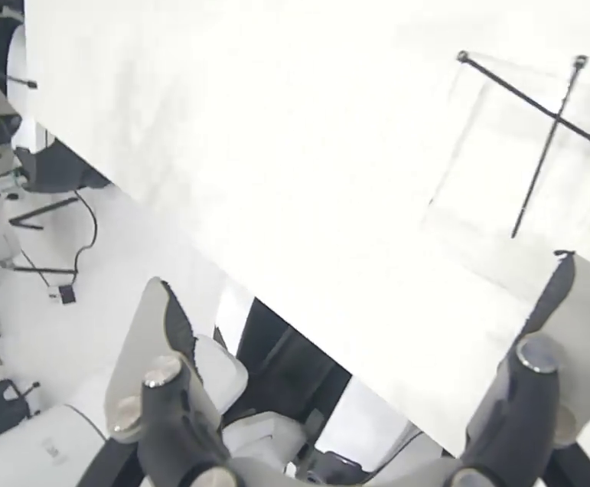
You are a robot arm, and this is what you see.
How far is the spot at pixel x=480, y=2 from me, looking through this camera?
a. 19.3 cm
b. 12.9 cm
a
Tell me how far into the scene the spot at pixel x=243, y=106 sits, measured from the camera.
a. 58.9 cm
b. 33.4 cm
b
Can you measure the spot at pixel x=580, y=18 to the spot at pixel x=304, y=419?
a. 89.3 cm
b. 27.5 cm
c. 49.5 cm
a
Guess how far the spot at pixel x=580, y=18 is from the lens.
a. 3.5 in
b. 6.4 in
b
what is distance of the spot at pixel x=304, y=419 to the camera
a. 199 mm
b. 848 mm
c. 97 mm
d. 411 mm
b
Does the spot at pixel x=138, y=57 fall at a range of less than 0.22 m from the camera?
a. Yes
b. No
b
